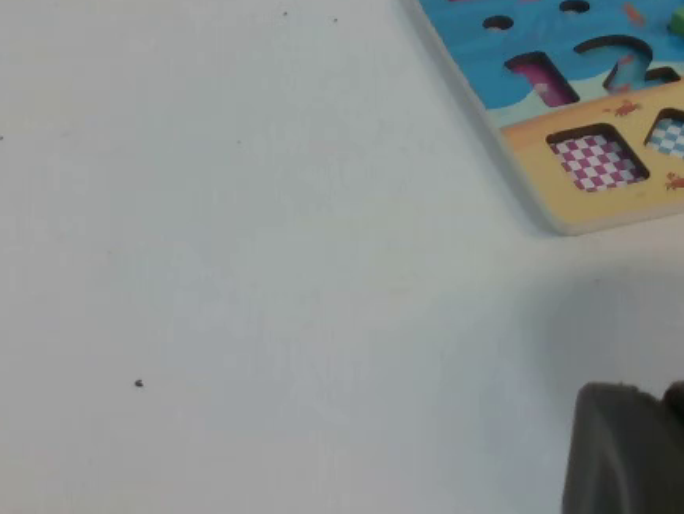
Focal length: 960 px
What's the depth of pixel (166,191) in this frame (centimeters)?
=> 34.9 centimeters
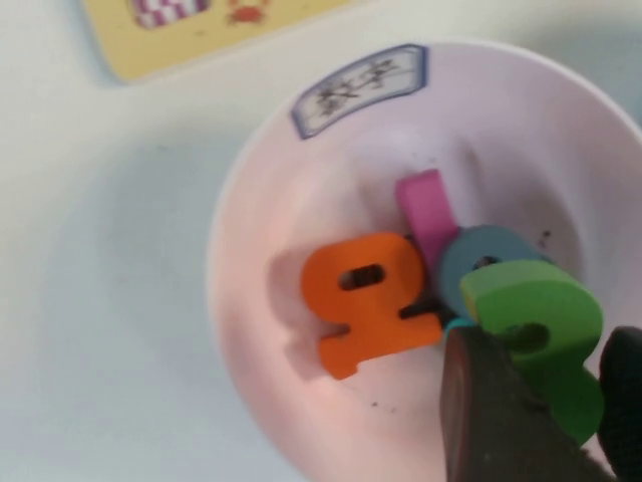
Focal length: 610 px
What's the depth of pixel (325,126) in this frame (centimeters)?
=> 17.3 centimeters
